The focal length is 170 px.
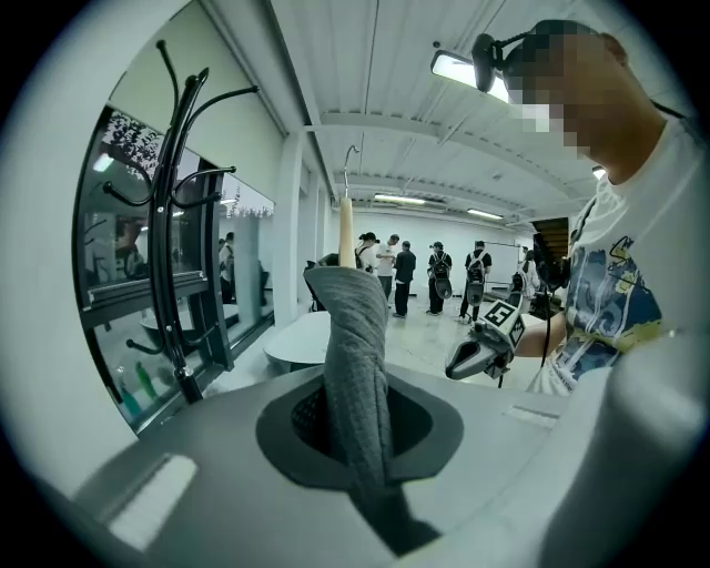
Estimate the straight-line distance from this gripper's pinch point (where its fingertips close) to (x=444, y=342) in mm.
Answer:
2661

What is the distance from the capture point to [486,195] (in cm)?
297.0

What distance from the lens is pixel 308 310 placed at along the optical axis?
2.243 m

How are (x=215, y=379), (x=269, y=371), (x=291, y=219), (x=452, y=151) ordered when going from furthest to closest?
(x=452, y=151), (x=291, y=219), (x=269, y=371), (x=215, y=379)

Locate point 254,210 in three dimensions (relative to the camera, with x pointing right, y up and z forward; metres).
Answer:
(-0.836, 0.616, 1.197)

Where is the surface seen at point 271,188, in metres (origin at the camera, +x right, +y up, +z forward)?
(-0.774, 0.886, 1.316)

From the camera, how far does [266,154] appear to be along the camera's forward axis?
3.684 ft

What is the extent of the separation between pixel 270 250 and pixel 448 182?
3427 mm

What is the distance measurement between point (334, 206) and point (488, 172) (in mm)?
3443

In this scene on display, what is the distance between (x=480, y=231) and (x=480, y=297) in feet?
9.347

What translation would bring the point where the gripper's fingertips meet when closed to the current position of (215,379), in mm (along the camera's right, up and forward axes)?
(-864, -532, 653)

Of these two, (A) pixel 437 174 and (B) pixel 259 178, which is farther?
(A) pixel 437 174

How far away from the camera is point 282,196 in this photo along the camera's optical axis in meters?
1.458

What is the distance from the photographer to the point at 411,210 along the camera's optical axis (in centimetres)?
402.1

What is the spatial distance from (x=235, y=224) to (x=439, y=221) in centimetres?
459.1

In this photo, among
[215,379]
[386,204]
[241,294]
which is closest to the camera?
[215,379]

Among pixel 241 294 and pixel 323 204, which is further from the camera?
pixel 323 204

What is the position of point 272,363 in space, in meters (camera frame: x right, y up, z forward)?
(-0.512, -0.486, 0.913)

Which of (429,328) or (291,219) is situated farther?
(429,328)

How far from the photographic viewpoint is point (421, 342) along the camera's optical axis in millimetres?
2272

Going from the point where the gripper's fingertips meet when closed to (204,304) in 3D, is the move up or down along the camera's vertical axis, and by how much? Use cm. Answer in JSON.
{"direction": "down", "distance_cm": 6.6}

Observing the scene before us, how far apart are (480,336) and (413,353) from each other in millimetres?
1924

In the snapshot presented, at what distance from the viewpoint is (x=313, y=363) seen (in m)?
0.832

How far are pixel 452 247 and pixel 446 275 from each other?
72.19 inches

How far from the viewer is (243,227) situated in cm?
112.6

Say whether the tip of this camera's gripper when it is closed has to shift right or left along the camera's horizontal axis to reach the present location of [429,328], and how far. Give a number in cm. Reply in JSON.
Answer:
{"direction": "right", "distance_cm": 128.0}

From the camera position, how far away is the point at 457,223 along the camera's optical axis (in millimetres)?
4094
